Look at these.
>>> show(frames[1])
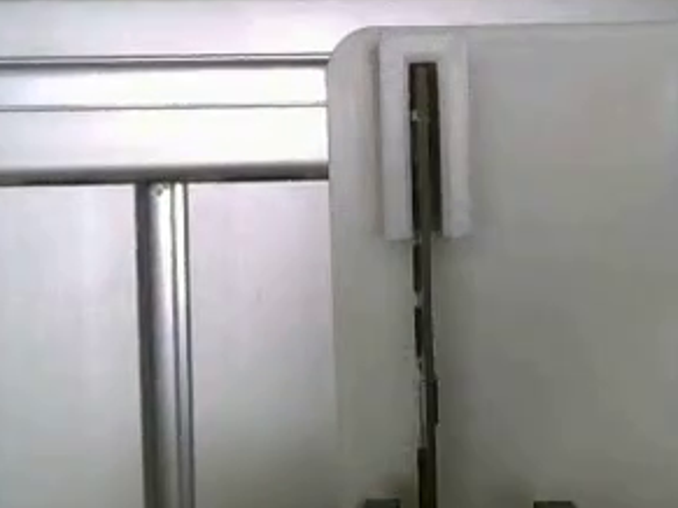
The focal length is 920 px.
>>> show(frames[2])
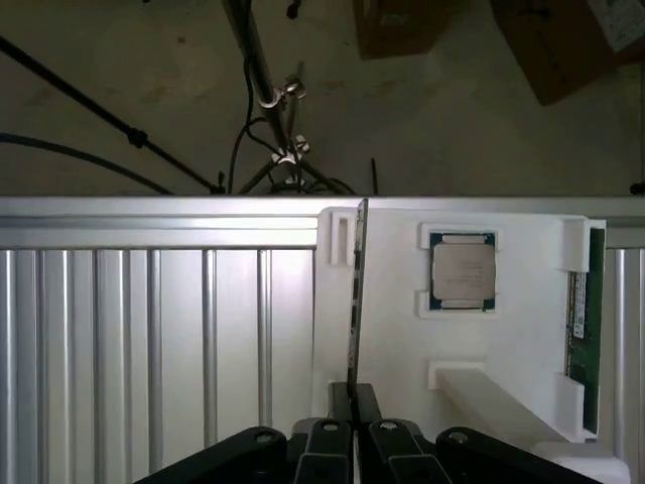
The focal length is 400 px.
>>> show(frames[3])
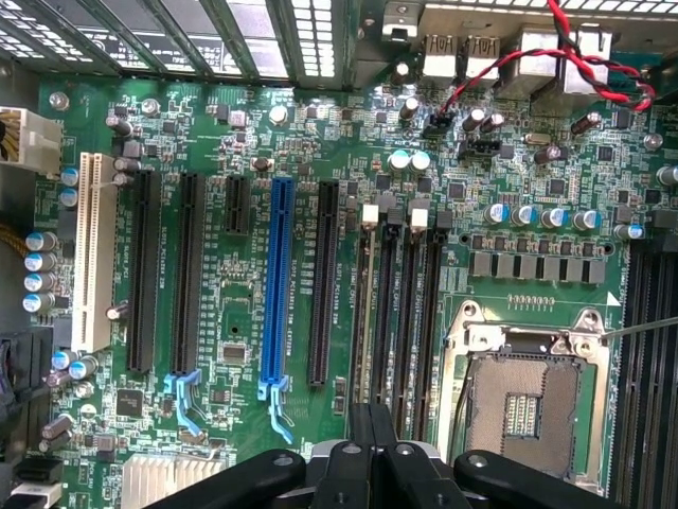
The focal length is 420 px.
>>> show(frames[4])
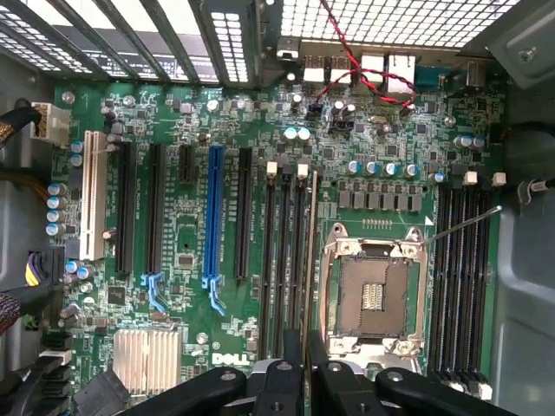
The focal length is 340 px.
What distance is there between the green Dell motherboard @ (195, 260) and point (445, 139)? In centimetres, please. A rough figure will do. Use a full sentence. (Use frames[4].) The straight-line distance between the green Dell motherboard @ (195, 260) and point (445, 139) is 20cm.
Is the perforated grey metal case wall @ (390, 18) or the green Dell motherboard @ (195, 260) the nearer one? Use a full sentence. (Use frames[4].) Out of the perforated grey metal case wall @ (390, 18) and the green Dell motherboard @ (195, 260), closest to the camera is the perforated grey metal case wall.
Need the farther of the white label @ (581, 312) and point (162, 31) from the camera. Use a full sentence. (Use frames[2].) Between the white label @ (581, 312) and point (162, 31), the greater distance from the camera belongs to point (162, 31).
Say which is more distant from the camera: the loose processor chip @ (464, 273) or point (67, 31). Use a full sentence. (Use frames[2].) When the loose processor chip @ (464, 273) and point (67, 31) are compared by camera distance, the farther is point (67, 31).
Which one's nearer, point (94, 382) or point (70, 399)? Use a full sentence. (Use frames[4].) The nearer to the camera, of point (94, 382) and point (70, 399), is point (94, 382).
